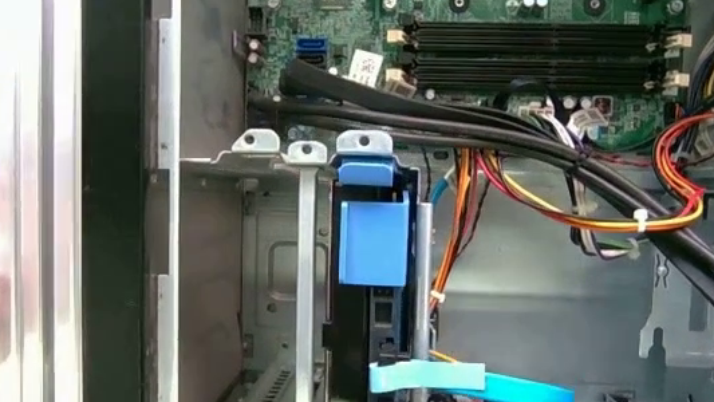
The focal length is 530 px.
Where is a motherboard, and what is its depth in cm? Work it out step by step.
Location: (427, 0)
Endpoints: (250, 9), (683, 29)
Size in the image = √((683 - 250)² + (29 - 9)²) = 433 px
Real size ≈ 23.9 cm
Depth = focal length × real size / size in the image = 530 × 23.9 / 433 = 29.3 cm
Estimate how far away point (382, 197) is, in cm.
17.2
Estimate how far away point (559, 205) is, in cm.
31.0
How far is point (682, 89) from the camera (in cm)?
28.7
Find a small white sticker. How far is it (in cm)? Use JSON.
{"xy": [365, 71], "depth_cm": 23.7}
